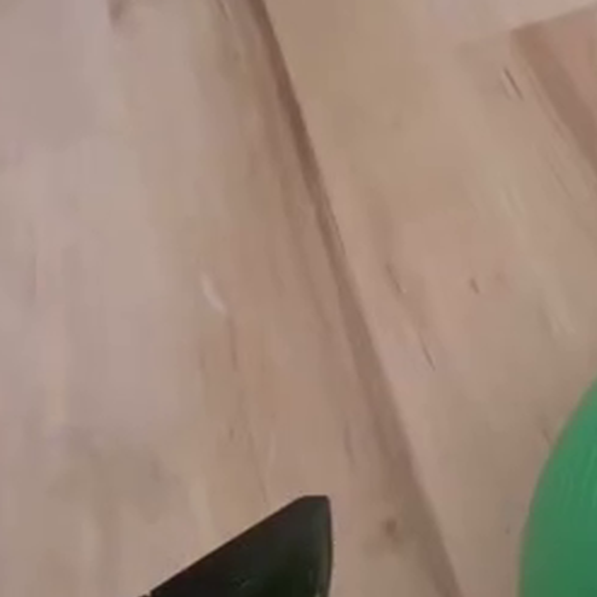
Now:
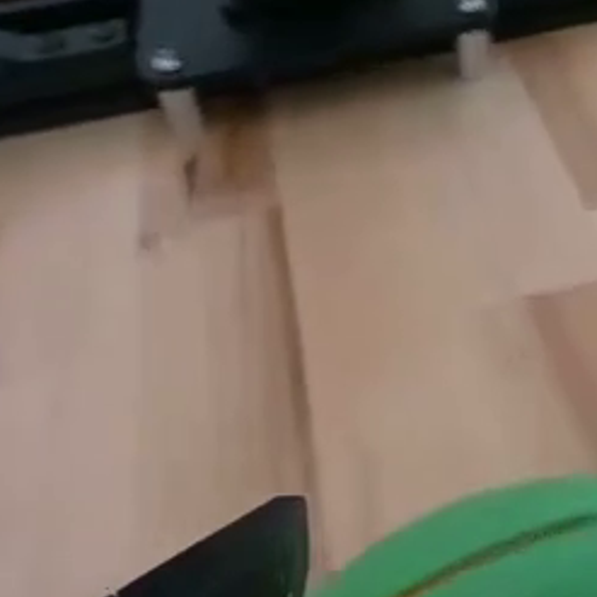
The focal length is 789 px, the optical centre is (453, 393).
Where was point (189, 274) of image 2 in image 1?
[168, 39]
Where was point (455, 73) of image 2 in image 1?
out of view
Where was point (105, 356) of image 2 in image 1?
[99, 128]
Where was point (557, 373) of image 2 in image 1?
[550, 102]
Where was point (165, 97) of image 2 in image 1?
out of view
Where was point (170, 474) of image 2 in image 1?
[189, 231]
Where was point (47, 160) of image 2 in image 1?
out of view
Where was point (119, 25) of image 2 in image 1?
out of view
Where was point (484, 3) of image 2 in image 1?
out of view
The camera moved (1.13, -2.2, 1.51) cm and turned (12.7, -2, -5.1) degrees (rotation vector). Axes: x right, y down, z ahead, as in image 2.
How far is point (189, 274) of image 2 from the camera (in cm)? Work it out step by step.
Same point in image 1: (168, 39)
Lens distortion: small
Corrected for the turn = (168, 39) rotated by (-12.7, 2, 5.1) degrees = (240, 215)
Disparity in y = 215 − 274 = -59 px
Pixels from centre = 215 − 393 = -178 px
Depth = (focal length × move down − pixels from centre × move ahead) / disparity = (789 × (-2.2) − (-178) × 1.51) / (-59) = (-1735.8 − (-268.78)) / (-59) = -1467.02 / (-59) = 24.9 cm
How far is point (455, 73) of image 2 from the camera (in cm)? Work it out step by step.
Same point in image 1: out of view, so can't triangulate
Depth ≈ 29.2 cm
